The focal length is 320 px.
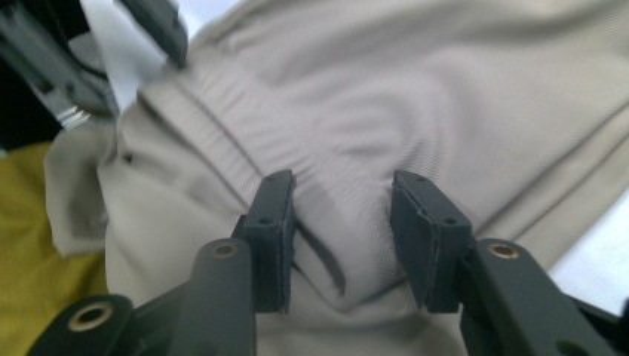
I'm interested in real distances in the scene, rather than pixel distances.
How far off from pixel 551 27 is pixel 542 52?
0.01m

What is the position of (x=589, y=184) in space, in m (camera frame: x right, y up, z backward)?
(0.084, -0.002, -0.097)

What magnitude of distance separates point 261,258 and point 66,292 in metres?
0.19

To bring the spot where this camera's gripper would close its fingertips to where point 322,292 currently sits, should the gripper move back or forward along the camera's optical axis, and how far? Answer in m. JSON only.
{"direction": "back", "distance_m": 0.022}

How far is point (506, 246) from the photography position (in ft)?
0.22

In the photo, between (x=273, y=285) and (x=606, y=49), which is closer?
(x=273, y=285)

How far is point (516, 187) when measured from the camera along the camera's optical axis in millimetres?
95

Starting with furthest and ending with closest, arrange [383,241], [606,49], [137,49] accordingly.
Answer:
[137,49] > [606,49] > [383,241]

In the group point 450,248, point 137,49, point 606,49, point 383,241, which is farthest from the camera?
point 137,49

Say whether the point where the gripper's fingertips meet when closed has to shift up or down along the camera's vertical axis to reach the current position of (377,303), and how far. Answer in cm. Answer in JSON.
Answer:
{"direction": "down", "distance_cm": 2.8}

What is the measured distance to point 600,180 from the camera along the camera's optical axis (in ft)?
0.32

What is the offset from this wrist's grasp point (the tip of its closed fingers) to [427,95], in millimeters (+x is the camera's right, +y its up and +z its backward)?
(33, 37, -6)

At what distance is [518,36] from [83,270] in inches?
10.33

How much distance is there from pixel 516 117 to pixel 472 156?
0.070 feet

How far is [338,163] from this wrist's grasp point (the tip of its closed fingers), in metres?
0.01

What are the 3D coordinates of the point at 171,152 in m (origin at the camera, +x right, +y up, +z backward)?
(-0.051, 0.009, -0.114)

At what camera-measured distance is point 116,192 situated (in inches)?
4.47

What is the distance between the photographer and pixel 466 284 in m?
0.06

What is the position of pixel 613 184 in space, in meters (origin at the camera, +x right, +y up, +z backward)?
(0.089, -0.002, -0.095)

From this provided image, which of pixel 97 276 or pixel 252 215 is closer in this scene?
pixel 252 215

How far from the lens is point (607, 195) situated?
0.309 feet

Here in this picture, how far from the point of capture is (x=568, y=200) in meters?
0.10

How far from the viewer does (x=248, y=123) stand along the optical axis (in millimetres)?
114

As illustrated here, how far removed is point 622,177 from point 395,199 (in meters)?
0.07

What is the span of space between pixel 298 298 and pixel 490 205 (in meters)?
0.06

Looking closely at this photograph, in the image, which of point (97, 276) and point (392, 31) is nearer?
point (392, 31)

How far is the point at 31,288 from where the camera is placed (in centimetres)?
19.1
